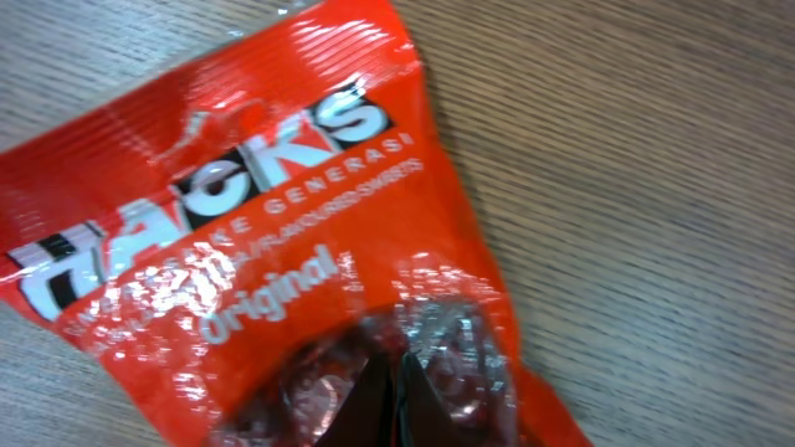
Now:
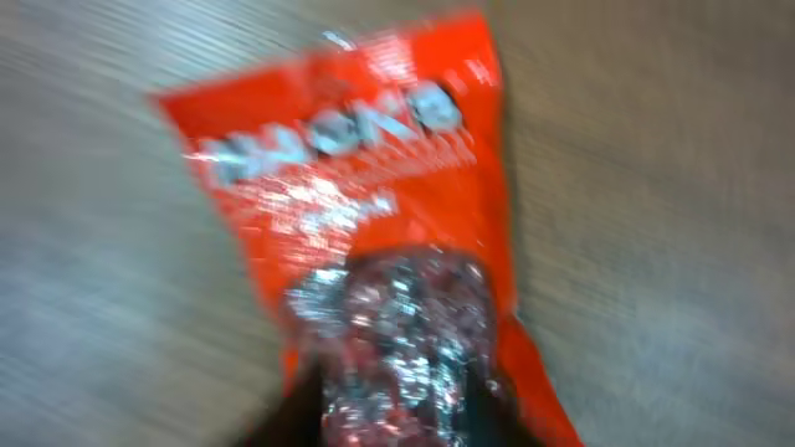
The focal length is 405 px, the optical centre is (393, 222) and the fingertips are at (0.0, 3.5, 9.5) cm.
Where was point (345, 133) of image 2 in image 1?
[229, 180]
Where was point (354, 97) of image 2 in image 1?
[232, 129]
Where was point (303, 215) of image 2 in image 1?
[198, 318]
